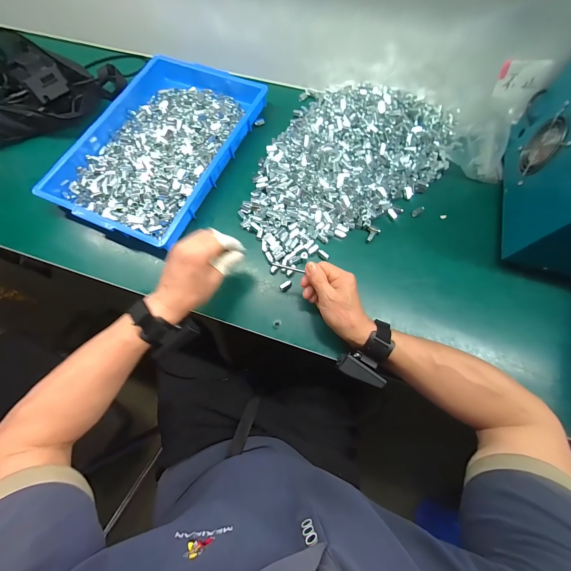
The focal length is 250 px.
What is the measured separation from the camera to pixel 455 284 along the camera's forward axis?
44.2 cm

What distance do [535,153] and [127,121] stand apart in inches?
31.15

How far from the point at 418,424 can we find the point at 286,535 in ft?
2.72

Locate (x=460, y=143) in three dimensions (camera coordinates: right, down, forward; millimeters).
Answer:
(363, -294, 526)

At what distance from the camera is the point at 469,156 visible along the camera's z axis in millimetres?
511

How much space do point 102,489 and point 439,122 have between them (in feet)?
4.81

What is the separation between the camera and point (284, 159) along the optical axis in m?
0.50

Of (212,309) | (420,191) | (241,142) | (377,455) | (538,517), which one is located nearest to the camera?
(538,517)

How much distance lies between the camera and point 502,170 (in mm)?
504

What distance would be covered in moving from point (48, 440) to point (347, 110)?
2.195ft

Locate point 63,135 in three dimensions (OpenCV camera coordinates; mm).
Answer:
(-517, -348, 592)

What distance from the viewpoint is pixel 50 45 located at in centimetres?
60.3

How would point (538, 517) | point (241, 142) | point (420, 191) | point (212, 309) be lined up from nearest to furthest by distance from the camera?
point (538, 517), point (212, 309), point (420, 191), point (241, 142)

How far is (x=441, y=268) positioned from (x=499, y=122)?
0.31m

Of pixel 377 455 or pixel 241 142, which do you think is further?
pixel 377 455

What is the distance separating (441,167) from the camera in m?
0.50

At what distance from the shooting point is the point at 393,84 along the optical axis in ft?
1.78

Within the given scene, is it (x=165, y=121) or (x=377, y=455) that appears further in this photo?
(x=377, y=455)

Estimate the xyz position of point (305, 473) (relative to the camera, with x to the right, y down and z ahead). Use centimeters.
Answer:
(2.9, 27.3, 36.9)

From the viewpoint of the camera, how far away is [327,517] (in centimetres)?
26.0

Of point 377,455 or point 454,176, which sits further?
point 377,455

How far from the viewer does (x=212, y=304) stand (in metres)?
0.45

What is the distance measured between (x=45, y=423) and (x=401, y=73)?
813 millimetres
